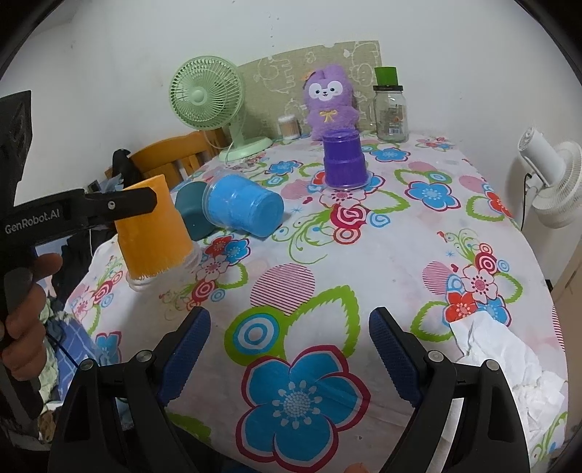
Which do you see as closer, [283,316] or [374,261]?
[283,316]

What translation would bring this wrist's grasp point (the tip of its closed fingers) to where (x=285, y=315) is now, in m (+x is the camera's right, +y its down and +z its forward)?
(-0.004, 0.017, 0.046)

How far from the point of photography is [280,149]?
0.557 m

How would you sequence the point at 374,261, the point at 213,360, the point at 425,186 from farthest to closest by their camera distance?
1. the point at 425,186
2. the point at 374,261
3. the point at 213,360

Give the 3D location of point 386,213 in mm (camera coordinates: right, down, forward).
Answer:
(115, -42, 246)

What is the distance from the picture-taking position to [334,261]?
208 millimetres

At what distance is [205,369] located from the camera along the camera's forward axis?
15.0cm

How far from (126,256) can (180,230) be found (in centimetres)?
5.2

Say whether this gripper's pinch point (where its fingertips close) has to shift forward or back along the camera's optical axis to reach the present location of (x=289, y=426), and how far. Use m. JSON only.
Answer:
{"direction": "back", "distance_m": 0.022}

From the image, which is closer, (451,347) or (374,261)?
(451,347)

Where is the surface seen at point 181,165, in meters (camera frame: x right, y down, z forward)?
(-0.480, -0.372, 0.868)

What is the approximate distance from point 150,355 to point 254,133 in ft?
2.504

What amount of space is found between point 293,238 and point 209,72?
486mm

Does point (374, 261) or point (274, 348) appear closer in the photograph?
point (274, 348)

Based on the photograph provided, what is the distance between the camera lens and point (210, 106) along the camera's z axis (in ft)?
1.485

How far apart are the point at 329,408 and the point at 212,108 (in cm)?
61.0

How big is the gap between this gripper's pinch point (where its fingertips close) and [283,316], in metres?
0.050

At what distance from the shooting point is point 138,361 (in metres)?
0.063

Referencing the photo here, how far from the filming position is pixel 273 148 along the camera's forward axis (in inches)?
22.88

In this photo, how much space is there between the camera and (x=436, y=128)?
1.572 feet

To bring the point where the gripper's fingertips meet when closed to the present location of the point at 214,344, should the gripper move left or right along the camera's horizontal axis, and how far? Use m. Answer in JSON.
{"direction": "left", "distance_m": 0.063}

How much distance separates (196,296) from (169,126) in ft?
2.850

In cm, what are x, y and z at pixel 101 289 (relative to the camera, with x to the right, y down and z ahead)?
(-30.9, 6.7, 26.8)

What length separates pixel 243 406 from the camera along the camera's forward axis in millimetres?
122

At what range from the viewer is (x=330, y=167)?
29.6 cm

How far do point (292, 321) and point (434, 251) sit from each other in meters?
0.150

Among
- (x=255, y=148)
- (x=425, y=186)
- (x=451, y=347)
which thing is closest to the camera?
(x=451, y=347)
